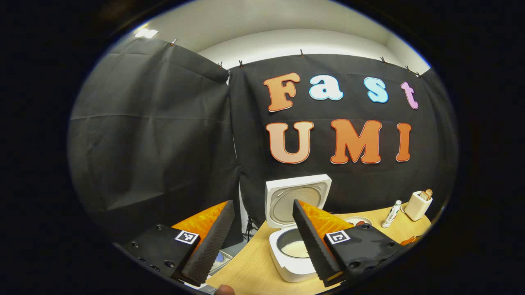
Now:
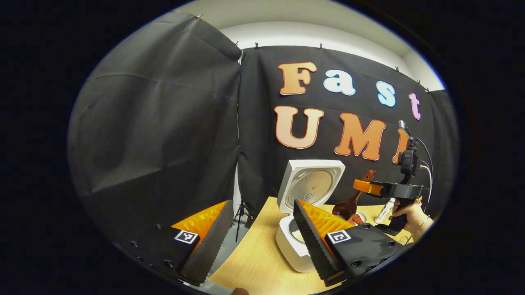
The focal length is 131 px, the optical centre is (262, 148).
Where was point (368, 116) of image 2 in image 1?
[360, 118]
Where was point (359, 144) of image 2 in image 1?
[355, 149]
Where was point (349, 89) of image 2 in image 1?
[336, 94]
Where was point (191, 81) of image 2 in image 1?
[181, 112]
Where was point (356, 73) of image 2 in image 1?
[341, 74]
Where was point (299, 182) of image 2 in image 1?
[279, 201]
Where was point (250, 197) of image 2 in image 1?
[256, 212]
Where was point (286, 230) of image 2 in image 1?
[274, 245]
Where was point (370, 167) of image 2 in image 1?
[372, 171]
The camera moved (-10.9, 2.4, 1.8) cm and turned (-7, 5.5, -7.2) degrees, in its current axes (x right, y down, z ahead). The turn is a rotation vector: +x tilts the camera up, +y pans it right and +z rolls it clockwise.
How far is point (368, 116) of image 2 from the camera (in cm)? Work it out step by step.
Same point in image 1: (360, 118)
Lens distortion: too large to triangulate
Depth ≈ 58.4 cm
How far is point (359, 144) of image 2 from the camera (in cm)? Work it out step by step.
Same point in image 1: (355, 149)
Lens distortion: too large to triangulate
Depth ≈ 62.8 cm
